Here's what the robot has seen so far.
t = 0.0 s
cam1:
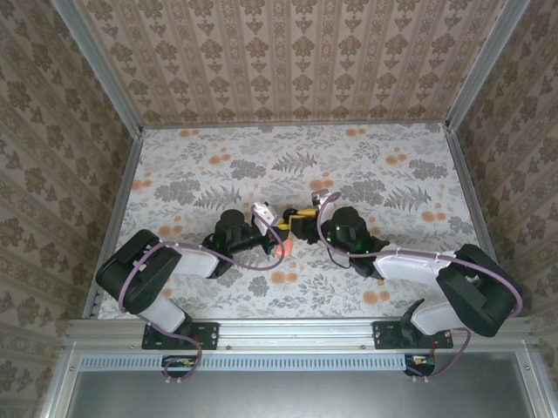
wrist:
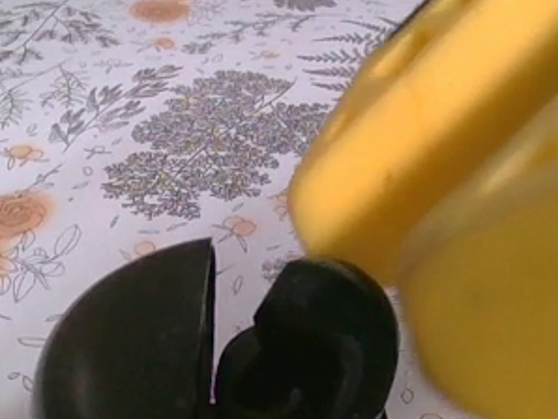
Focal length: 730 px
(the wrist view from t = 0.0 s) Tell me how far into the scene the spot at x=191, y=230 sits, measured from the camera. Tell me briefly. Depth: 31.7 centimeters.
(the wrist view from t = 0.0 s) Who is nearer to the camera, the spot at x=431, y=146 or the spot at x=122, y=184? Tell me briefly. Pretty sure it's the spot at x=431, y=146.
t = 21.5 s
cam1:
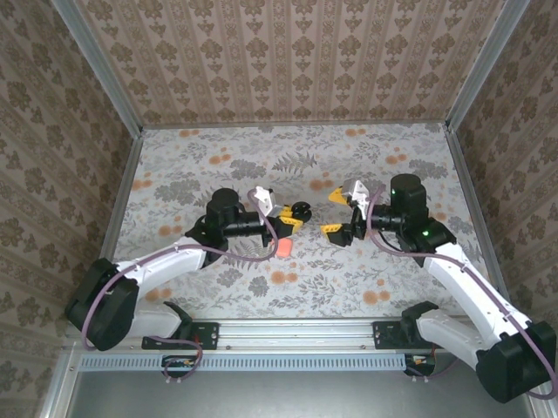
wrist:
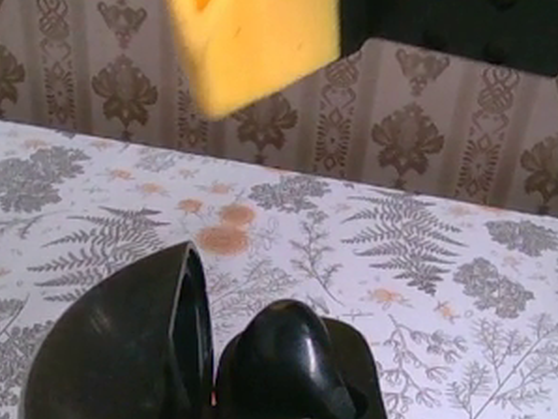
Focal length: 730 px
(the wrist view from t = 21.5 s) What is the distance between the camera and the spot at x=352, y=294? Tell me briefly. 50.8 centimeters, roughly.
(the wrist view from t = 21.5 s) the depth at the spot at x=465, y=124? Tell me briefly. Around 67.6 centimeters.
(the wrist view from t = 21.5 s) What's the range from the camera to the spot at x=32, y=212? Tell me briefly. I'd say 57.0 centimeters.
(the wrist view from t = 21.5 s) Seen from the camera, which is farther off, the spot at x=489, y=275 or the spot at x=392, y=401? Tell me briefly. The spot at x=489, y=275 sits farther back.
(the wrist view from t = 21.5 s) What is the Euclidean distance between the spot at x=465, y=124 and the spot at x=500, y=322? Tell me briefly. Estimated: 24.1 centimeters.
